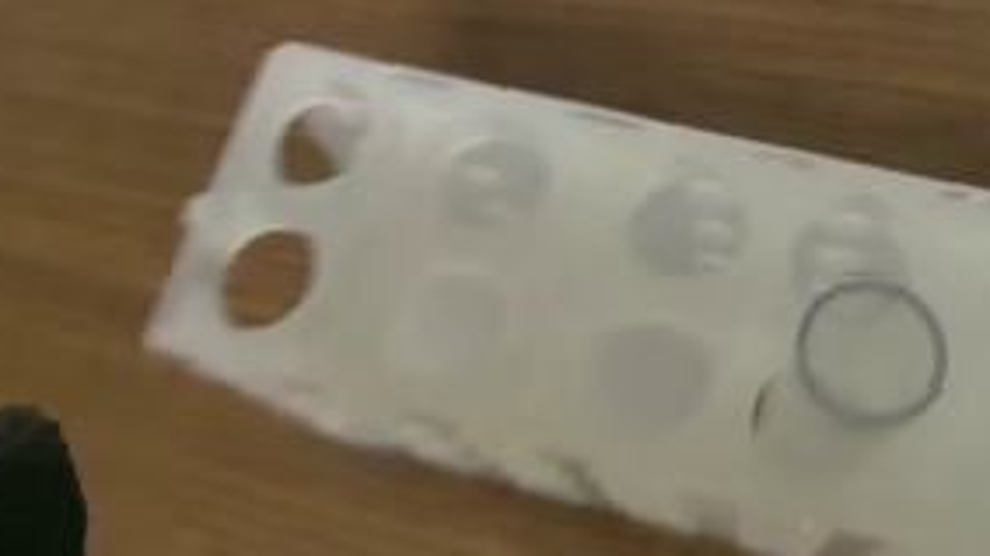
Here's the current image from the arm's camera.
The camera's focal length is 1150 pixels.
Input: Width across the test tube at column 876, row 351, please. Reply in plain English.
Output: Around 0.019 meters across.
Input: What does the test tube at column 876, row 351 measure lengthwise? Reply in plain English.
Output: It's 0.031 meters long.
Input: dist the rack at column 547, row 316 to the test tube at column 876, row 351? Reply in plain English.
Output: My estimate is 0.048 meters.
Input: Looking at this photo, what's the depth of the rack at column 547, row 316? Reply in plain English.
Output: Roughly 0.172 meters.
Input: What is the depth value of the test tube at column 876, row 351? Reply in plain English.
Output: About 0.164 meters from the camera.
